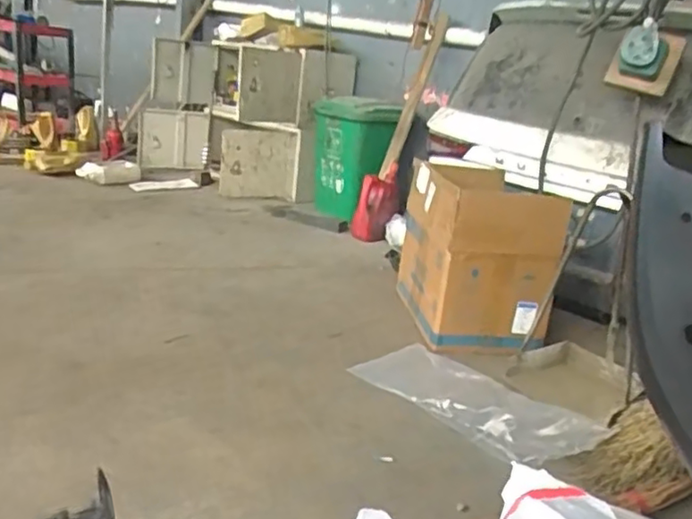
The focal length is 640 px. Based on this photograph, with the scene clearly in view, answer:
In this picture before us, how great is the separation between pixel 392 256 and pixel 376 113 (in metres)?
0.669

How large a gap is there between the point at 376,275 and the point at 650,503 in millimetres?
1342

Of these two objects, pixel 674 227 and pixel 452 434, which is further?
pixel 452 434

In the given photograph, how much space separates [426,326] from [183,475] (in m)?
0.891

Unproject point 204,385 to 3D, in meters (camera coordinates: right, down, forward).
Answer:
(-0.337, 0.298, 1.526)

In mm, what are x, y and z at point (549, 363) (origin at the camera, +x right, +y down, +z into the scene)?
(549, 281, 1734)

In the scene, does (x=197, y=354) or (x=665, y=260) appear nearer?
(x=665, y=260)

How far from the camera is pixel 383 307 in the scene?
82.24 inches

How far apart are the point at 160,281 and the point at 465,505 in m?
1.268

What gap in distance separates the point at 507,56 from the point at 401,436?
1.734 m

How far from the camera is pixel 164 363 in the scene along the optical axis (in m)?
1.618

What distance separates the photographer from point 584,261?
222.0 cm

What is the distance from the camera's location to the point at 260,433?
4.405 feet

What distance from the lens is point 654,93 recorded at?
1.938m

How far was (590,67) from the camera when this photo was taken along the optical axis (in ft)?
7.213

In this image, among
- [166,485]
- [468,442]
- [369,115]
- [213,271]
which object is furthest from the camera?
[369,115]

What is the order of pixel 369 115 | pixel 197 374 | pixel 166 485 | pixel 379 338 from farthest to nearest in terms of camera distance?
pixel 369 115, pixel 379 338, pixel 197 374, pixel 166 485

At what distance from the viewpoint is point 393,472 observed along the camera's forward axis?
1.272 m

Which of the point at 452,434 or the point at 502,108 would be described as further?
the point at 502,108

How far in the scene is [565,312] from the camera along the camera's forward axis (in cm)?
211.3

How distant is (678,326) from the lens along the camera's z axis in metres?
0.578

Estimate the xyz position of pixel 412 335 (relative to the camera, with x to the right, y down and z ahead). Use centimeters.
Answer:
(19.8, 22.5, 191.1)

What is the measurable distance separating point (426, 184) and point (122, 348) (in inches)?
40.30
